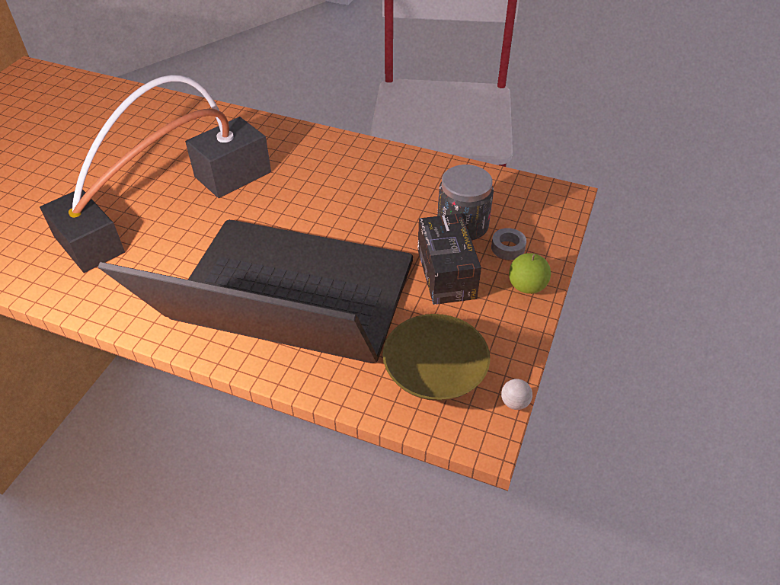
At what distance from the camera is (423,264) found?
107.8 cm

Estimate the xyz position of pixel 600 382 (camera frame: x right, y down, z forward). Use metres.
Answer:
(0.631, 0.268, 2.093)

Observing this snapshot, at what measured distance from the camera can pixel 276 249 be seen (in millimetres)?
1105

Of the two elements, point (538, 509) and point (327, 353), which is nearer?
point (327, 353)

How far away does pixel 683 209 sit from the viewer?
2.622 meters

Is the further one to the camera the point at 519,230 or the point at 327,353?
the point at 519,230

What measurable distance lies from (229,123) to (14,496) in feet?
4.143

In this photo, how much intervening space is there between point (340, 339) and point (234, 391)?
0.184 m

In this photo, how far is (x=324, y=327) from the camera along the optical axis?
840 millimetres

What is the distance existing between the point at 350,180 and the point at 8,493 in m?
1.338

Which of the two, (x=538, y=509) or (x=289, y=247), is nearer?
(x=289, y=247)

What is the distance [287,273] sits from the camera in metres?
1.067

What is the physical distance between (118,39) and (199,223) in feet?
7.979

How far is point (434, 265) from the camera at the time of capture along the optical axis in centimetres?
100.1

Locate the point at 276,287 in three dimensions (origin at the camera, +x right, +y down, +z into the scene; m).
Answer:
(-0.170, -0.007, 1.048)

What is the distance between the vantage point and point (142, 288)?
87.8 cm

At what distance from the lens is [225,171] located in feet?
3.874
